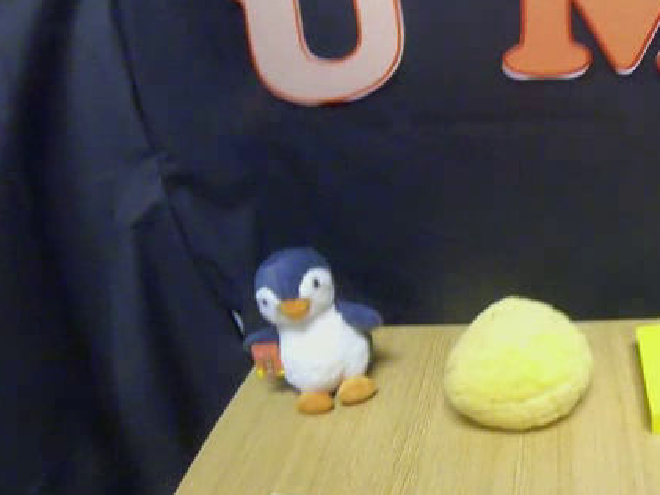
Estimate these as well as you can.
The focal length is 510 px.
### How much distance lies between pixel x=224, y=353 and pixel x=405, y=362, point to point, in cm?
roughly 50.7cm

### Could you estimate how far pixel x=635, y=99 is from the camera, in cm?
Its depth is about 55.0cm.

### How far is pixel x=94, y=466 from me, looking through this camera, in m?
That's 0.827m.

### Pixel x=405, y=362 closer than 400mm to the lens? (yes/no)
No.

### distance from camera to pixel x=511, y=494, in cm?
It's about 41.1cm away.

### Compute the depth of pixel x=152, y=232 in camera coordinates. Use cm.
About 93.1cm from the camera.

